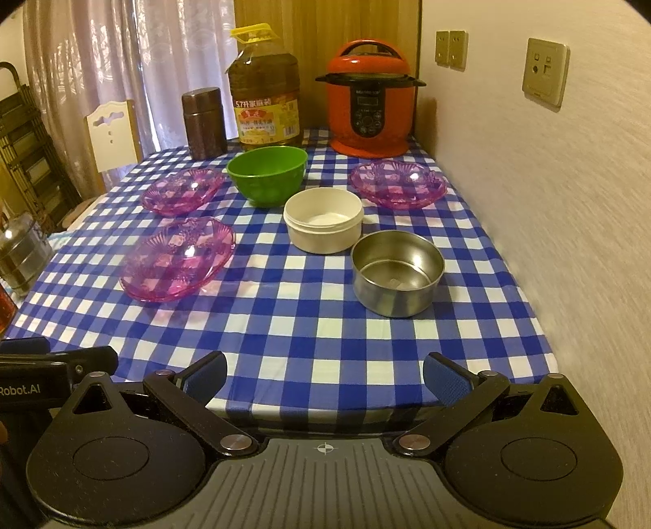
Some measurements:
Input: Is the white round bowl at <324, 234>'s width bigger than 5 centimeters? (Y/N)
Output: Y
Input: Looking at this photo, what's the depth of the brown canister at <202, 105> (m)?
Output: 0.641 meters
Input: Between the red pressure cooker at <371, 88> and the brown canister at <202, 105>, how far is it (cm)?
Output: 42.7 centimeters
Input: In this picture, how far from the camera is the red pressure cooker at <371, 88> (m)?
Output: 0.540 meters
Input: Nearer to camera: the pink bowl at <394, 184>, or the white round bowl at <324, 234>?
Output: the white round bowl
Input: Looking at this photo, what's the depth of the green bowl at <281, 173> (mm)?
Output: 461 millimeters
